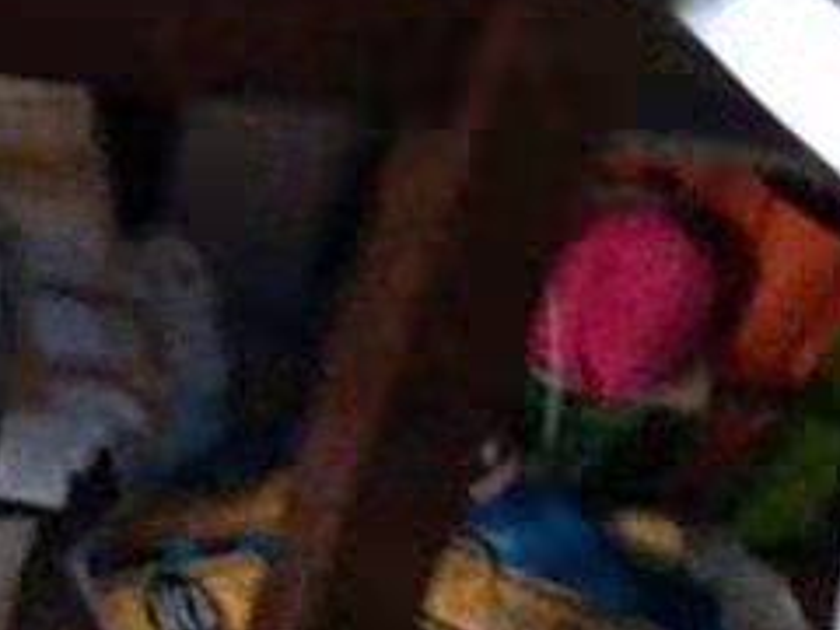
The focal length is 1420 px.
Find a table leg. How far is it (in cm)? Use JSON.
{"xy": [477, 194], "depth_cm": 48.7}
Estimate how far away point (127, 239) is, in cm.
100.3
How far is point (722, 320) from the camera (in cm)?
103.4
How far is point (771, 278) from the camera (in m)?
1.017
